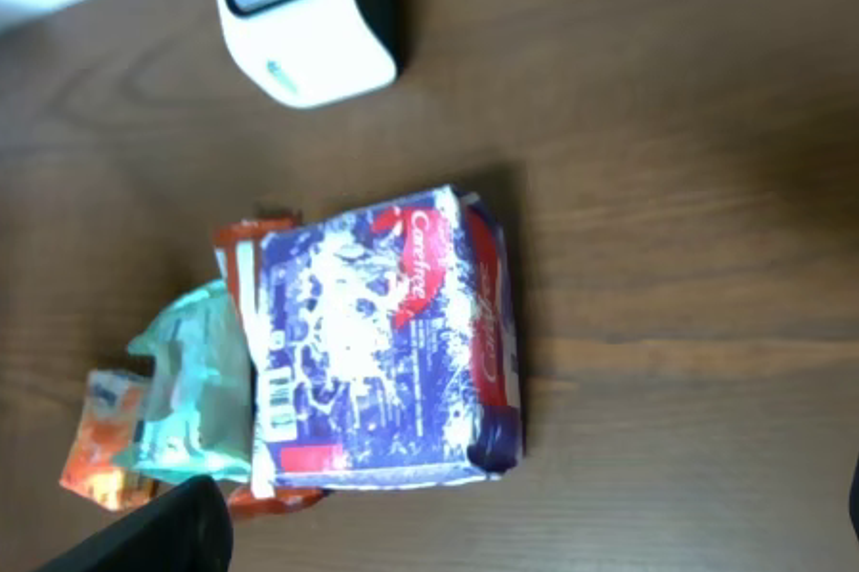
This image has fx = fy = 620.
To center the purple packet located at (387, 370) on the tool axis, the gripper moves 0.057 metres left and 0.069 metres down.
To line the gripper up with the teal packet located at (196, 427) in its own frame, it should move 0.171 metres left and 0.129 metres down.
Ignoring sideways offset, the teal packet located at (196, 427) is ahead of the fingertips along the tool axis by 0.191 metres.
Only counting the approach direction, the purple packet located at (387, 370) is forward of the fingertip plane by 0.151 metres.
